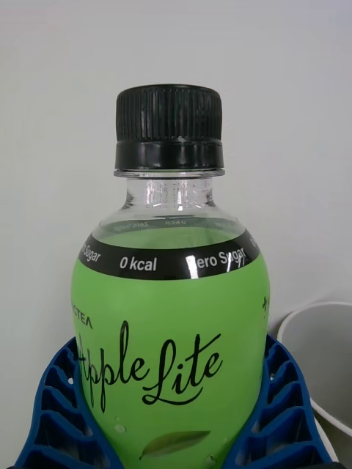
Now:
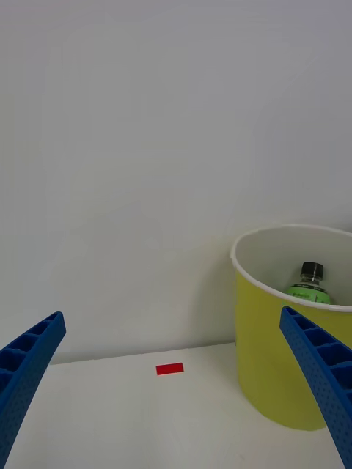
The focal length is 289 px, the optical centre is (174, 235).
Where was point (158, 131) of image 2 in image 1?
out of view
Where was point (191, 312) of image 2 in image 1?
out of view
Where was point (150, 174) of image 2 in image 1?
out of view
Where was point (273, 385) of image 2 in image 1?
out of view
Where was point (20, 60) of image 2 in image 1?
out of view
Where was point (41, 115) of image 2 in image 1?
out of view
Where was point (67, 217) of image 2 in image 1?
out of view
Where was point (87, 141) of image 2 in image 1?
out of view
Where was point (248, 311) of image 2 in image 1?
out of view
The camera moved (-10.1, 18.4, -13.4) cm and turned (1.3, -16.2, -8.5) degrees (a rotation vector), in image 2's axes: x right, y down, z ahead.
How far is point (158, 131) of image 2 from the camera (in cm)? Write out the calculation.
In image 1: out of view, so can't triangulate
Depth: about 38.3 cm
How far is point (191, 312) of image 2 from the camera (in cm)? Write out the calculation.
In image 1: out of view, so can't triangulate
Depth: about 51.0 cm
